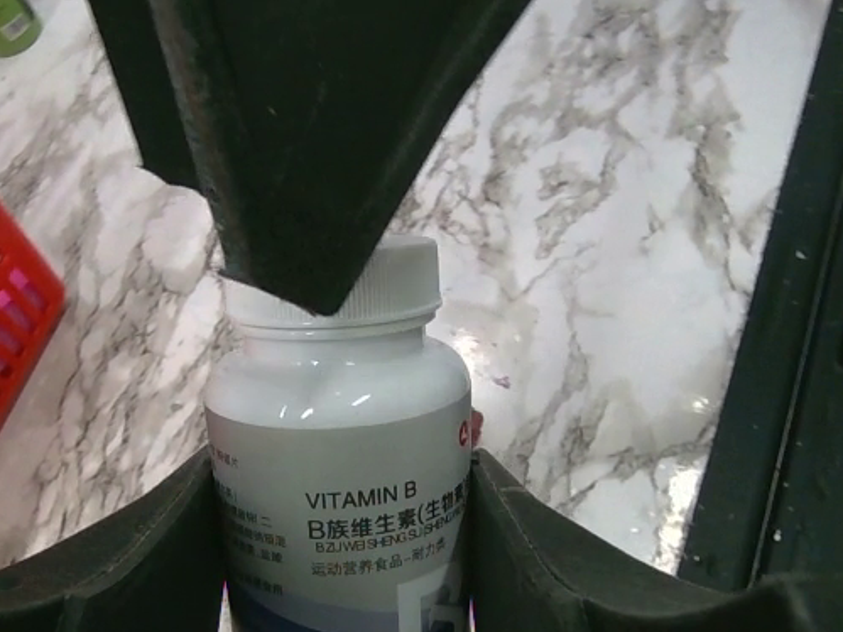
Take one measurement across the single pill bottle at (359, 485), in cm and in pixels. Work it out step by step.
Physical span ≈ 4.5 cm
Edge pixels: (218, 503), (469, 472)
Span in the image = √((469 − 218)² + (503 − 472)²) = 253 px
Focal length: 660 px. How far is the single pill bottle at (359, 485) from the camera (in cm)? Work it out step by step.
Depth = focal length × physical span / span in the image = 660 × 4.5 / 253 = 11.7 cm
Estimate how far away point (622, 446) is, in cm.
33.7
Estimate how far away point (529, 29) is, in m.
0.450
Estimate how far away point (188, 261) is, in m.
0.412
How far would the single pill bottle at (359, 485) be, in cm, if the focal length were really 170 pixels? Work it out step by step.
Depth = focal length × physical span / span in the image = 170 × 4.5 / 253 = 3.0 cm
